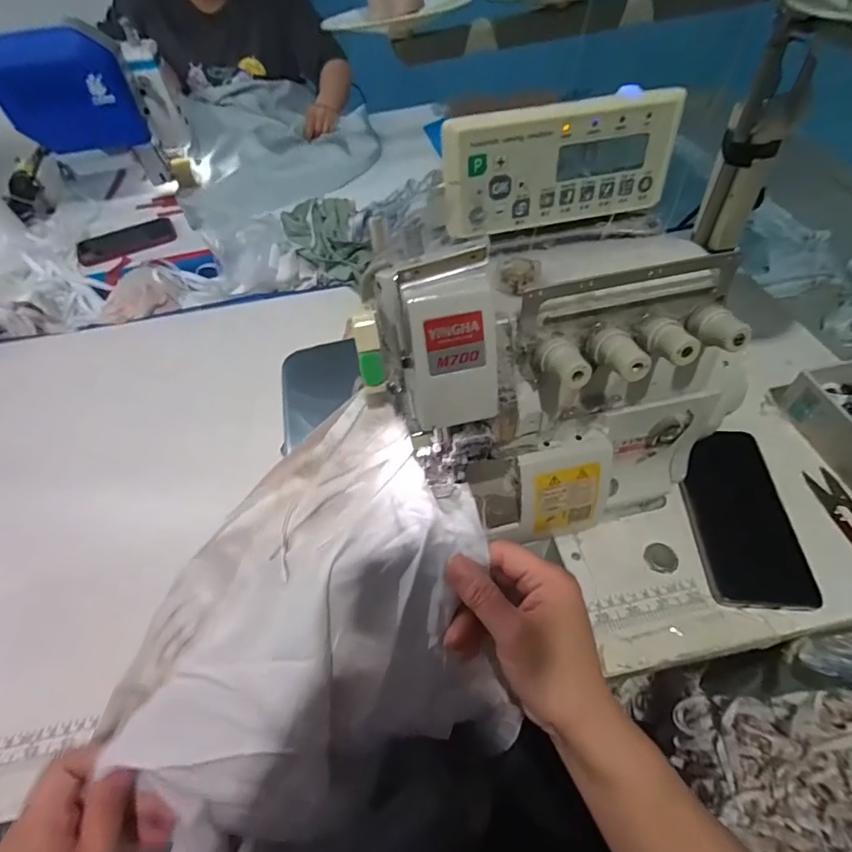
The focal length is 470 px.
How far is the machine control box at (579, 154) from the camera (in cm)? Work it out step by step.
Endpoints: (442, 172), (676, 135)
Actual span ~ 15.2 cm
Apparent span = sqrt((676 - 442)**2 + (172 - 135)**2) = 237 px
Distance from the camera = focal length * actual span / apparent span = 470 * 15.2 / 237 = 30.1 cm
